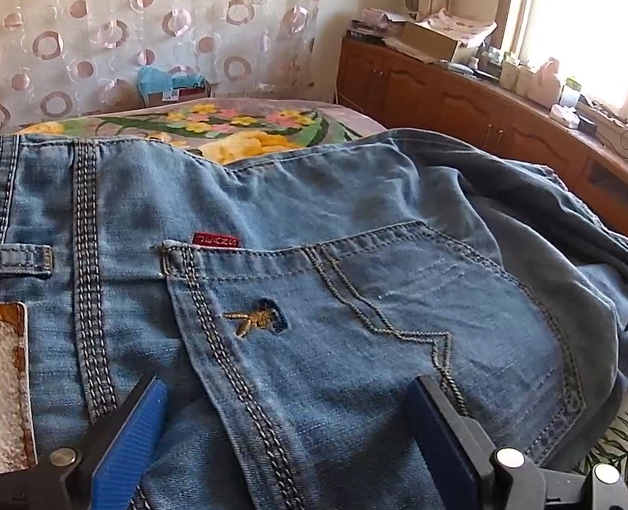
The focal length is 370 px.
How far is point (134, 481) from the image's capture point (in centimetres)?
7.0

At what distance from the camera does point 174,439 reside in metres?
0.09

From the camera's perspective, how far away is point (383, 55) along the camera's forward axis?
5.289 ft

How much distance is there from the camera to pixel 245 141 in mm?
898

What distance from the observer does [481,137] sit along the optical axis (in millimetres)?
1326

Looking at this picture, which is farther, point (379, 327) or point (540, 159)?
point (540, 159)

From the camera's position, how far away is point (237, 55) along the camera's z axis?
1.59 m

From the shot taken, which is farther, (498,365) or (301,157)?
(301,157)

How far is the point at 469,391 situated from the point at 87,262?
13.6cm

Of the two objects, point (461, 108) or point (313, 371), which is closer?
point (313, 371)

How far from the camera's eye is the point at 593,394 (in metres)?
0.12

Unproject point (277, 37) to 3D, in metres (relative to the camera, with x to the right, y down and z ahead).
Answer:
(-0.161, -1.079, 1.625)

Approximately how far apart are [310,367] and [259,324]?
0.91 inches

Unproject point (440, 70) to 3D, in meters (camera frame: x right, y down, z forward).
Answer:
(0.540, -0.788, 1.391)

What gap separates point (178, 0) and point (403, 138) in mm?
1638

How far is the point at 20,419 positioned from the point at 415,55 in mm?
1796

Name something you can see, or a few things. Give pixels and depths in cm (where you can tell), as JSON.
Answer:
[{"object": "circle-patterned curtain", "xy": [102, 4], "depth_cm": 113.3}, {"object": "bright window", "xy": [627, 4]}, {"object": "back pocket", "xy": [356, 342], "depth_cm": 12.5}, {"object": "wooden cabinet", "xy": [507, 113], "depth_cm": 120.3}]

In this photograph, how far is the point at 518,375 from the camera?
0.12 metres
